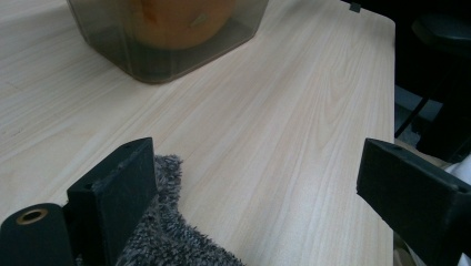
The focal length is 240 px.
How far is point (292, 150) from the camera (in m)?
0.213
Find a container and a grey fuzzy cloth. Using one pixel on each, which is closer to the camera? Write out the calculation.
Container: at (161, 37), depth ≈ 20.6 cm
Grey fuzzy cloth: at (166, 243), depth ≈ 12.2 cm
Compare the depths: 12.2 < 20.6
Closer to the camera: grey fuzzy cloth
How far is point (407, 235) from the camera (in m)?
0.066
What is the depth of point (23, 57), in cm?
23.1
